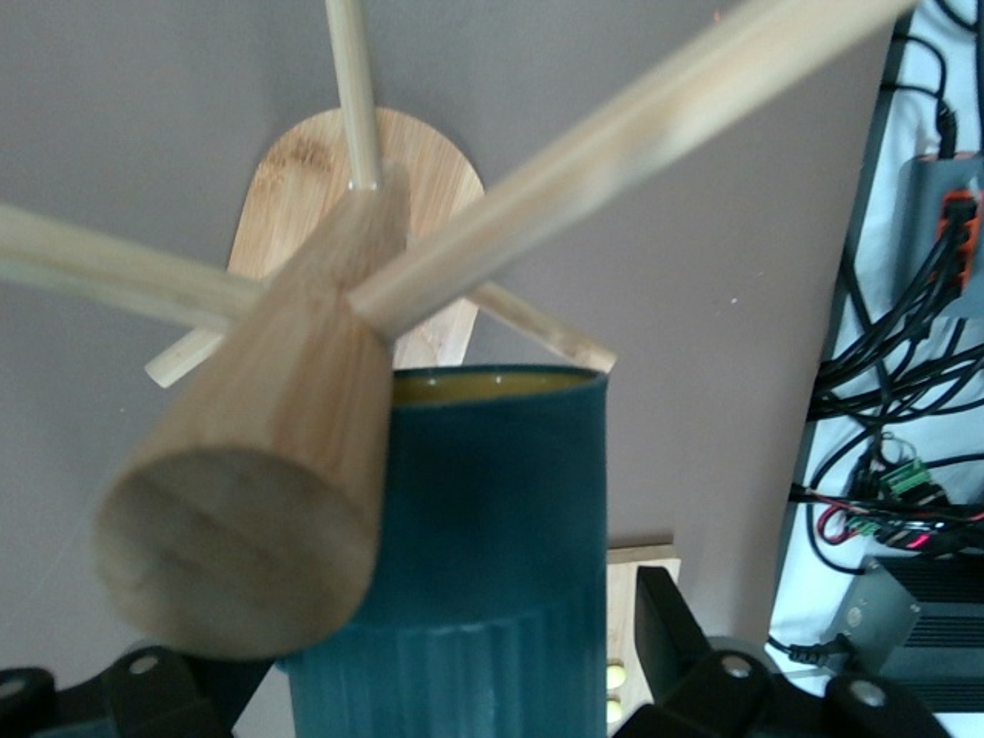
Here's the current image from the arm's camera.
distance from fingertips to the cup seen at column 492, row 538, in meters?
0.080m

